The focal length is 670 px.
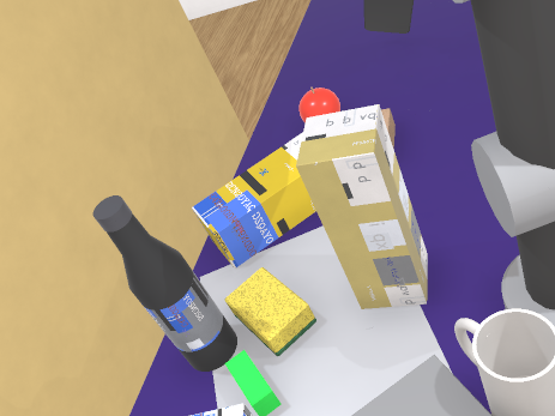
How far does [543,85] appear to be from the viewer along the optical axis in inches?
17.00

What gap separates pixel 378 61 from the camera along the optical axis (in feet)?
3.416

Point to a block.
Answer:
(253, 384)

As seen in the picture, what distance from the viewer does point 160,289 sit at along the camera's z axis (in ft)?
2.106

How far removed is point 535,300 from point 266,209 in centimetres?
33.1

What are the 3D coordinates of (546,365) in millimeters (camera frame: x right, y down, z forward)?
(230, 134, 568)

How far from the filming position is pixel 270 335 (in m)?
0.695

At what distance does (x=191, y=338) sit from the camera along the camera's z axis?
693 millimetres

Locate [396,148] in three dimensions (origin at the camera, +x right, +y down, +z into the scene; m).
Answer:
(0.158, -0.080, 0.881)

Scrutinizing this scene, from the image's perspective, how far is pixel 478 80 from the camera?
36.14 inches

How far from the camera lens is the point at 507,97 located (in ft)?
1.477

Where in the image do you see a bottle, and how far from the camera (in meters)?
(168, 289), 0.645 meters

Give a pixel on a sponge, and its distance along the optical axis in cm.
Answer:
(271, 311), 71.7 cm

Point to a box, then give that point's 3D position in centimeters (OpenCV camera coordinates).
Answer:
(365,206), at (7.9, -0.1, 60.2)

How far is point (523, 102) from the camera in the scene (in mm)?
444
